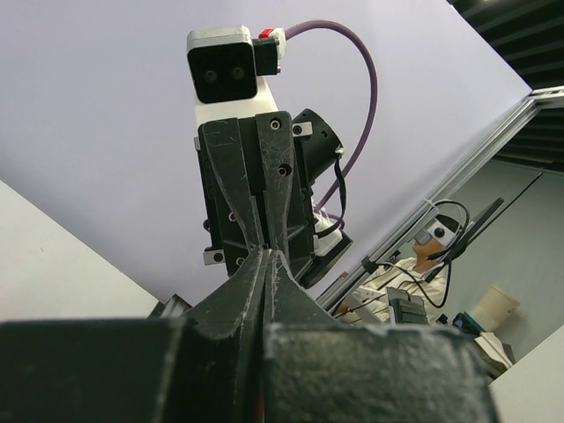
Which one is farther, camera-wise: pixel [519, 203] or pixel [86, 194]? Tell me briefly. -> As for pixel [519, 203] and pixel [86, 194], the farther away is pixel [519, 203].
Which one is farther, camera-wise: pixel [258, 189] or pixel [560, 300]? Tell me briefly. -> As for pixel [258, 189] and pixel [560, 300], the farther away is pixel [560, 300].
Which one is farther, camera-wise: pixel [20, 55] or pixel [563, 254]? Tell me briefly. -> As for pixel [20, 55] and pixel [563, 254], the farther away is pixel [563, 254].
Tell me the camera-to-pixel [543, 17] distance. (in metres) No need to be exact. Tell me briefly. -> The depth of pixel [543, 17] is 2.1 meters.
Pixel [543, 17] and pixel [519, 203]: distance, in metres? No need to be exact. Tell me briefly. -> Measured point to point, pixel [543, 17] and pixel [519, 203] are 2.2 meters apart.
